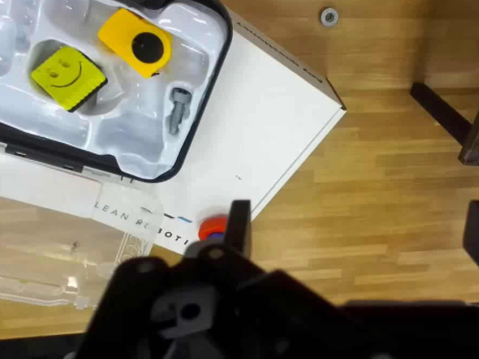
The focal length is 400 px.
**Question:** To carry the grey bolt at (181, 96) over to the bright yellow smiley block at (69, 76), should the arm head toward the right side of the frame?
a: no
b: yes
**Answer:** a: no

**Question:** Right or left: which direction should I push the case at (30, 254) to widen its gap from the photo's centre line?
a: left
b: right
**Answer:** a: left

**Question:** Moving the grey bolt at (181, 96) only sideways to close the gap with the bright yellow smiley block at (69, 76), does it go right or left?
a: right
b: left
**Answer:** b: left

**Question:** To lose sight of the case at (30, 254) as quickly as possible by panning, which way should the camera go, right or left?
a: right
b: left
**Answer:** a: right

